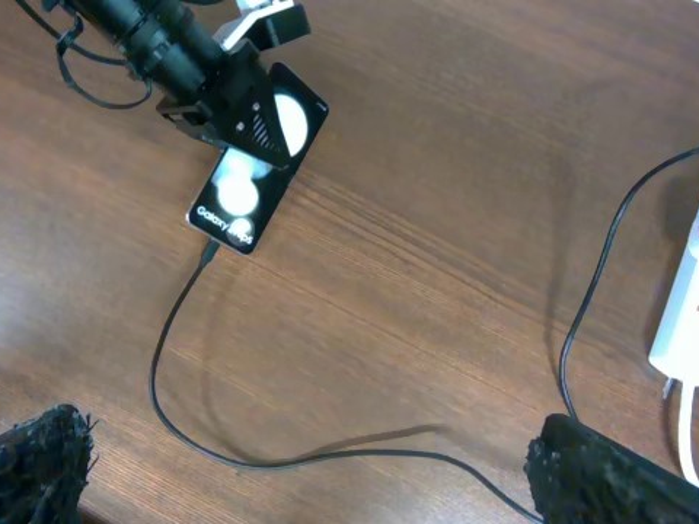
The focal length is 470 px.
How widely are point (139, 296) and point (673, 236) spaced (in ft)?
1.68

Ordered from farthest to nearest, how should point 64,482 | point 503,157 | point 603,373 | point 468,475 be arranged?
point 503,157
point 603,373
point 468,475
point 64,482

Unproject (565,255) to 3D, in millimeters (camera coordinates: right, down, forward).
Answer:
(204, -6, 463)

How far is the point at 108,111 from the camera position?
46.1 centimetres

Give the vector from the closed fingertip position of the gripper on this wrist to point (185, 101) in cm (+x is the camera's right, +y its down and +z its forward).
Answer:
(-11.5, -15.5, 24.9)

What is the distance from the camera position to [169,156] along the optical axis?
45.4 cm

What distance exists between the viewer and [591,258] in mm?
465

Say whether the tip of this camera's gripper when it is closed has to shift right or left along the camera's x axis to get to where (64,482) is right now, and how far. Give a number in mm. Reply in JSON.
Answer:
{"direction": "left", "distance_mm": 45}

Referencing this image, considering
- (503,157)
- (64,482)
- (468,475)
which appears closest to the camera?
(64,482)

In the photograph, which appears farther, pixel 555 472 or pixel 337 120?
pixel 337 120

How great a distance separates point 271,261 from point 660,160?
405 millimetres

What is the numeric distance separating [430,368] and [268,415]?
147 millimetres

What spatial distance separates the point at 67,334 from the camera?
0.40m

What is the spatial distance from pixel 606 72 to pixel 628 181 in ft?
0.42

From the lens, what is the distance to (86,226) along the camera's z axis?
1.404 ft

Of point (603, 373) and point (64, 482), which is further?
point (603, 373)

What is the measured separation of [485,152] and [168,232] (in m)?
0.32

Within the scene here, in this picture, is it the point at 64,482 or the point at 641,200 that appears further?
the point at 641,200

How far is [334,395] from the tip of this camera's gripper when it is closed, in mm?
326

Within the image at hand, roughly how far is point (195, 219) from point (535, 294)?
32.2 cm

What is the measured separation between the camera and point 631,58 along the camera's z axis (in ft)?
1.74

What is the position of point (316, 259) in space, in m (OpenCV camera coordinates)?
(-0.031, -0.002, 0.439)

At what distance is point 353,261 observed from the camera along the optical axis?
44.2 centimetres

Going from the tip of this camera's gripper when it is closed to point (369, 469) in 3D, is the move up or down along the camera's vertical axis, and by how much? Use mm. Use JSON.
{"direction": "down", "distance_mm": 139}

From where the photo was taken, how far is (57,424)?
8.1 cm

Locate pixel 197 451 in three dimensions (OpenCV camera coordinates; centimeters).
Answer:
(-12.8, 16.0, 38.8)

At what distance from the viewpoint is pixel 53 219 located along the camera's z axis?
1.401 feet
